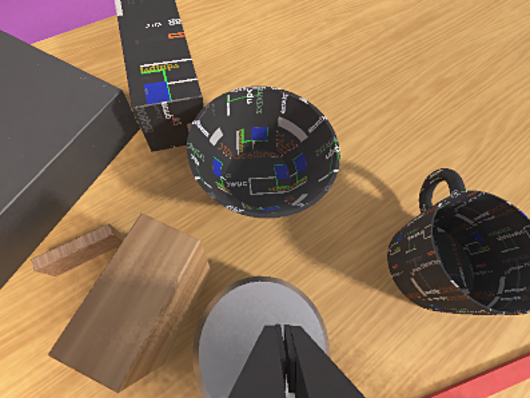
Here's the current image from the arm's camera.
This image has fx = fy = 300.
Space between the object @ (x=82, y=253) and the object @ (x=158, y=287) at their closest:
37 mm
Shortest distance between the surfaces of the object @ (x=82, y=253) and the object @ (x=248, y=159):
71 mm
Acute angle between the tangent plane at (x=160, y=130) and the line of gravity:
0°
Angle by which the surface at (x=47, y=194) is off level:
90°
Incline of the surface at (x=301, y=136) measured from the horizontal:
64°
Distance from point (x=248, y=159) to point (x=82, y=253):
146 mm
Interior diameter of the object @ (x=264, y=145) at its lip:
104 mm
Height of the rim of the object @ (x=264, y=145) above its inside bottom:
50 mm
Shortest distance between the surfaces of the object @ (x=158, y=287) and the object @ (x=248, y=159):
32 mm
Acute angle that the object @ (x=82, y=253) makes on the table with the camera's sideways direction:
30°
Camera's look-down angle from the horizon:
67°
